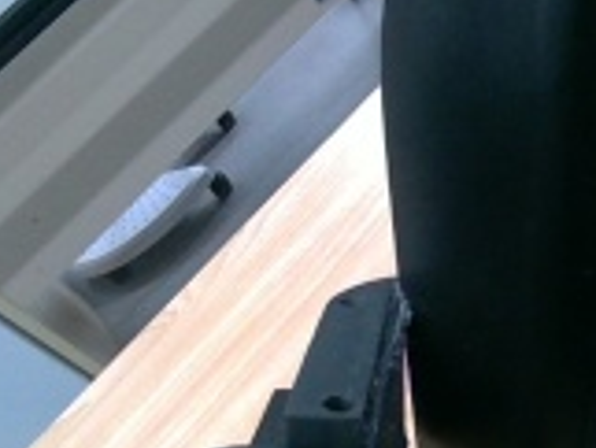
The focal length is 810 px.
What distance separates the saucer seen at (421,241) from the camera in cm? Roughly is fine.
no saucer in this image
